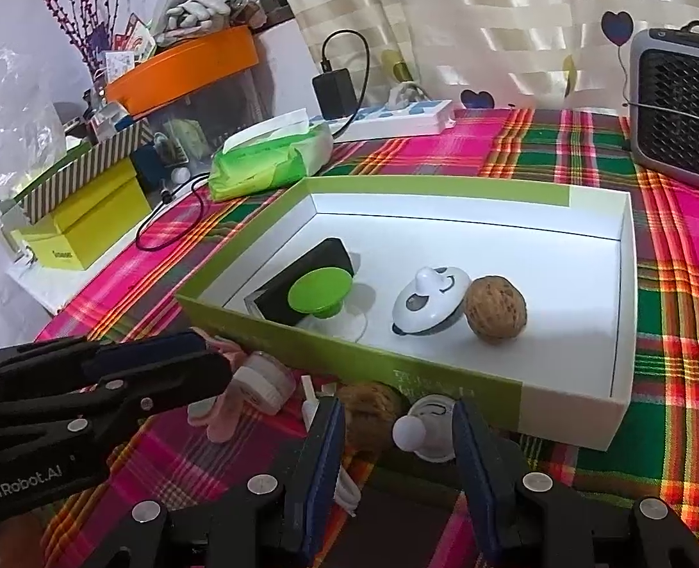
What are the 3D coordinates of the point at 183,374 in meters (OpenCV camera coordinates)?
(-0.063, 0.033, 0.137)

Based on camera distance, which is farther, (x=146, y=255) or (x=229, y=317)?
(x=146, y=255)

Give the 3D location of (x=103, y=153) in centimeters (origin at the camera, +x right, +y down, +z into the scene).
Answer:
(-33.8, -18.0, 43.9)

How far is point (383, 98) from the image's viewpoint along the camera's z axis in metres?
0.548

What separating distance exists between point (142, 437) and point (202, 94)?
53.8 cm

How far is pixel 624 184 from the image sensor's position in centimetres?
25.8

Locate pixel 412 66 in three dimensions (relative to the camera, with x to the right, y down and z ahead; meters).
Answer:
(0.081, -0.310, 0.494)

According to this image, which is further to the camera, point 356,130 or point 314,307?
point 356,130

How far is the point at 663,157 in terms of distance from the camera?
9.46 inches

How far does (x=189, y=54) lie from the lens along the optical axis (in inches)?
18.58

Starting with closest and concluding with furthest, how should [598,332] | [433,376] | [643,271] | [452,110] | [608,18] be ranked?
[433,376], [598,332], [643,271], [608,18], [452,110]

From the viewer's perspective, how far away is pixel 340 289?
192mm

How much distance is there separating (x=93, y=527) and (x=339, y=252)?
21.9 centimetres

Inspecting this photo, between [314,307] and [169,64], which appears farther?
[169,64]

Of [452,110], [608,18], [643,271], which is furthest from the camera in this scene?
[452,110]

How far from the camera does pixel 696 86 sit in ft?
0.605

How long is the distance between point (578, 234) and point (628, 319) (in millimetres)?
102

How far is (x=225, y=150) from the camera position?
437 mm

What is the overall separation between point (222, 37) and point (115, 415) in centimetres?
59.2

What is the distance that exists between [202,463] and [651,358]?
22.1cm

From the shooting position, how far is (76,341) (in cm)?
15.9

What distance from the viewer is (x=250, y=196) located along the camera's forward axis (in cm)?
42.7

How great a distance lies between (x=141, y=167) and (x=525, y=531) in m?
0.725
